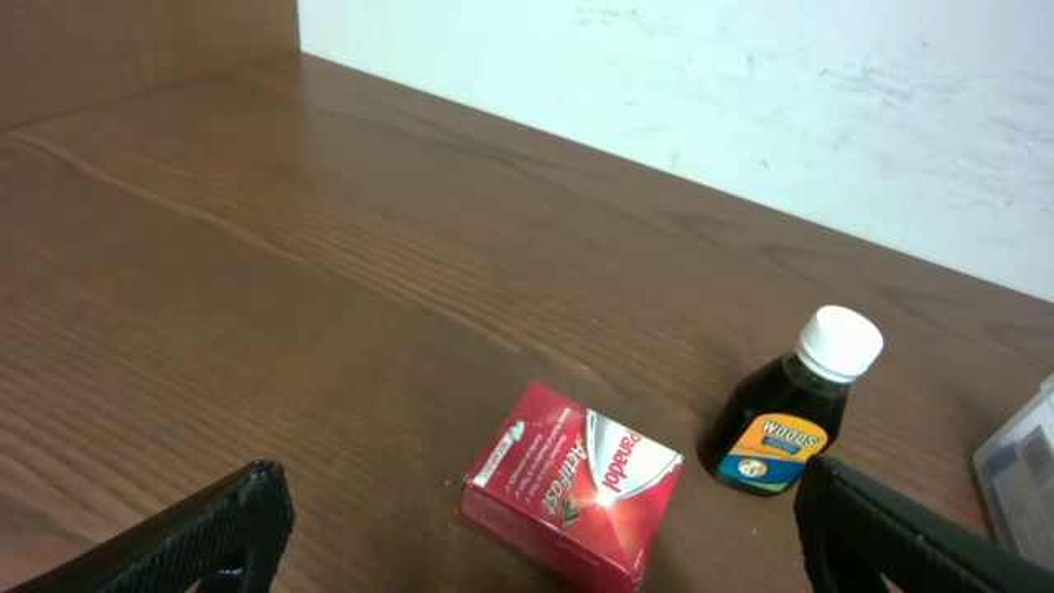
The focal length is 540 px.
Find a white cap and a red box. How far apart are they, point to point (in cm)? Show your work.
White cap: pixel (840, 343), depth ≈ 23.1 cm
Red box: pixel (568, 483), depth ≈ 24.1 cm
Gap in the image plane ≈ 13.4 cm
Depth gap = 24.1 - 23.1 = 1.0 cm
Straight-line distance = sqrt(gap in the image plane^2 + depth gap^2) = sqrt(13.4^2 + 1.0^2) = 13.4 cm
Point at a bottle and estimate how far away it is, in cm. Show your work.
Location: (778, 425)
Edges: (759, 369), (834, 438)
Apparent size = sqrt((834 - 759)^2 + (438 - 369)^2) = 102 px
Actual size ≈ 4.8 cm
Depth = focal length * actual size / apparent size = 540 * 4.8 / 102 = 25.4 cm
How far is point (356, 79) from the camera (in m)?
0.648
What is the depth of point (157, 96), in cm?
52.3
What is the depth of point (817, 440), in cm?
25.8
